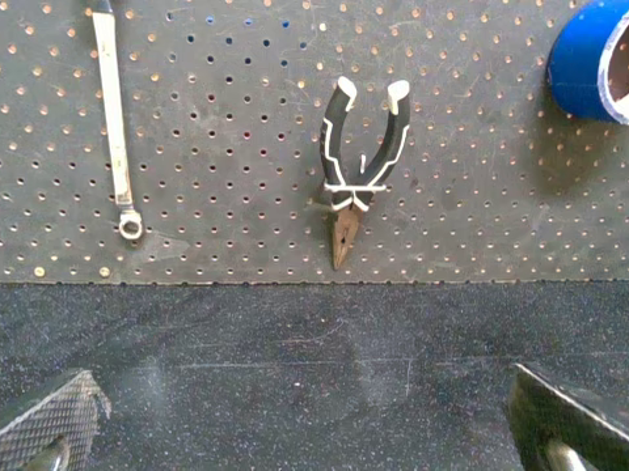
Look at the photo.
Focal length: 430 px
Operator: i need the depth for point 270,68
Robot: ~30.0 centimeters
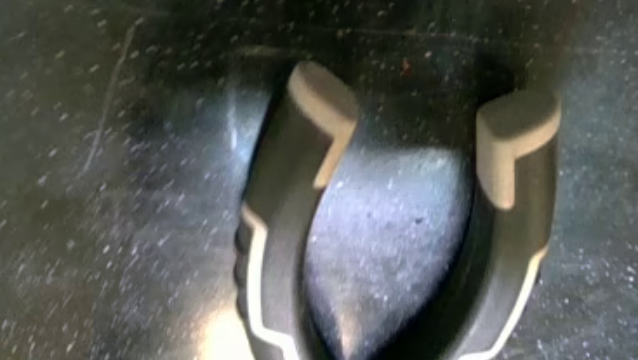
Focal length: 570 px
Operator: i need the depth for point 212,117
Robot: ~10.4 centimeters
